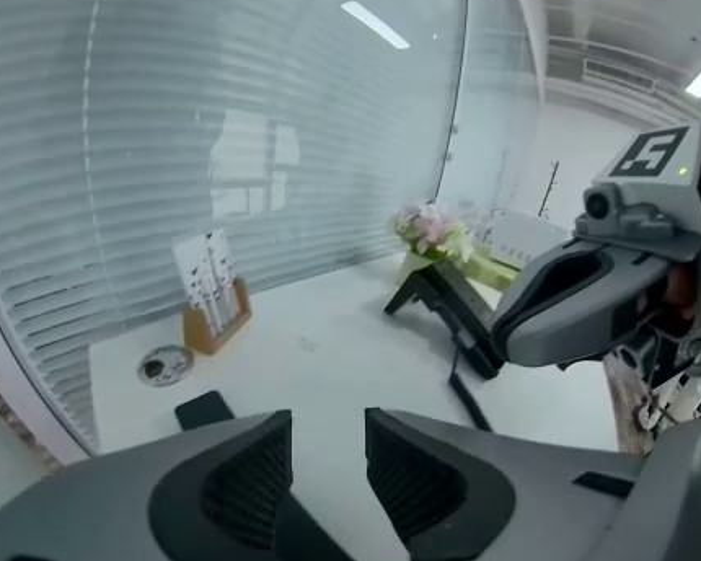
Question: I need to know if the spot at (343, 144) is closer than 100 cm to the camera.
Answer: yes

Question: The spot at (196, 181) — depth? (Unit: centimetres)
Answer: Close to 29.6 cm.

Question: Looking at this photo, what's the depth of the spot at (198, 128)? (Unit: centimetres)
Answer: The camera is 26.5 cm from the spot at (198, 128).

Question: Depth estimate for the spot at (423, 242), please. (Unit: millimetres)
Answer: Estimated at 486 mm.

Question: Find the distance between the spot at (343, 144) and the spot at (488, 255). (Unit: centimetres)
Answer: Best guess: 101.1 cm.

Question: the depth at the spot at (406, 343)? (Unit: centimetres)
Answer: I'd estimate 37.1 cm.

